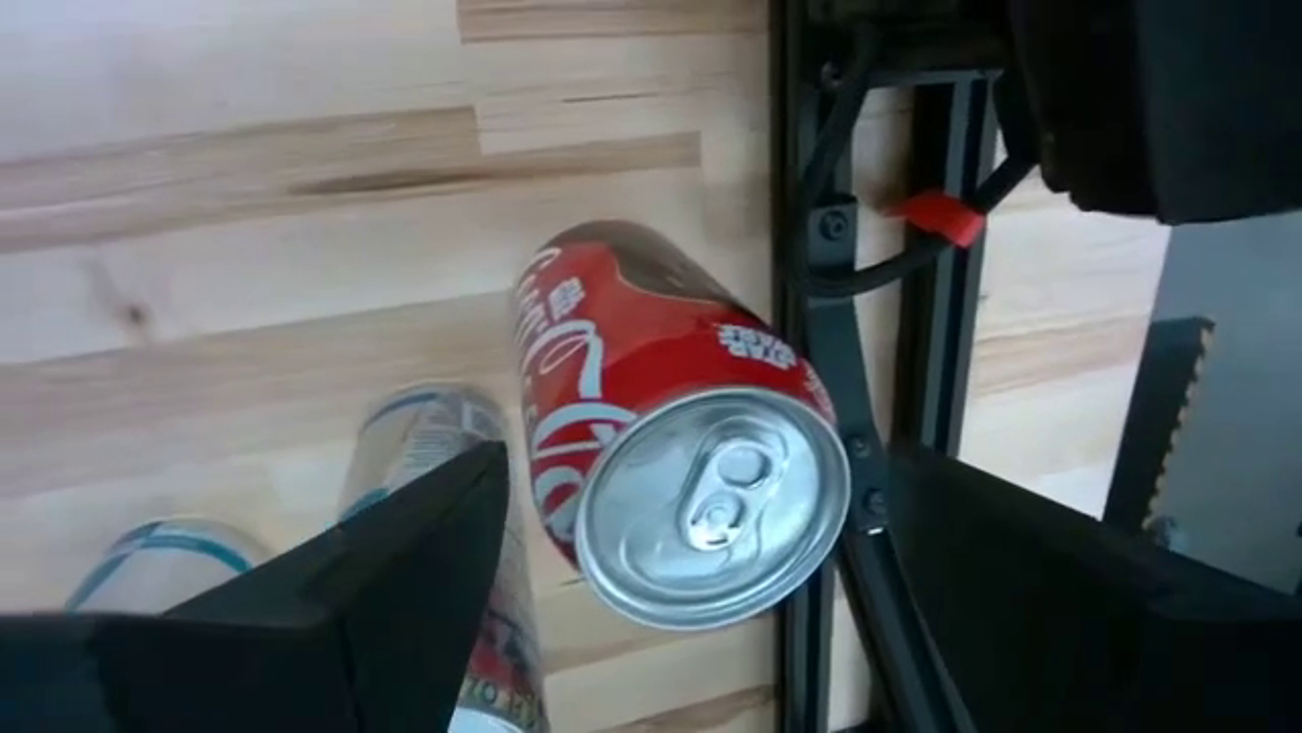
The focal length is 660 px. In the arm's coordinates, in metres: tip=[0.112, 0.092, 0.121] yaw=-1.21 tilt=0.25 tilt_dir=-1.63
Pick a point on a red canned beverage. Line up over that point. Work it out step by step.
Red canned beverage: at (682, 459)
Going straight down, the gripper lands at: (692, 442)
Error right in the image ≈ -0.002 m
Error up in the image ≈ -0.003 m
Image right, in the arm's axes = (cos(yaw), sin(yaw)) = (cos(-1.21), sin(-1.21)) = (0.353, -0.936)
Image up, in the arm's axes = (-sin(yaw), cos(yaw)) = (0.936, 0.353)
Move = error right × image right + error up × image up = -0.002 × (0.353, -0.936) + (-0.003) × (0.936, 0.353) = (-0.004, 0.001) m
Target = tip + move = (0.112, 0.092) + (-0.004, 0.001) = (0.108, 0.093) m
Length of the move = √((-0.004)² + 0.001²) = 0.004 m
Lined up before the move (within 0.02 m)? 0.004 < 0.02, so yes
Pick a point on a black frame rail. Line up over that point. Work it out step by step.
Black frame rail: at (810, 243)
Going straight down, the gripper lands at: (692, 442)
Error right in the image ≈ 0.069 m
Error up in the image ≈ 0.004 m
Image right, in the arm's axes = (cos(yaw), sin(yaw)) = (cos(-1.21), sin(-1.21)) = (0.353, -0.936)
Image up, in the arm's axes = (-sin(yaw), cos(yaw)) = (0.936, 0.353)
Move = error right × image right + error up × image up = 0.069 × (0.353, -0.936) + 0.004 × (0.936, 0.353) = (0.028, -0.063) m
Target = tip + move = (0.112, 0.092) + (0.028, -0.063) = (0.140, 0.029) m
Length of the move = √(0.028² + (-0.063)²) = 0.069 m
Lined up before the move (within 0.02 m)? 0.069 ≥ 0.02, so no
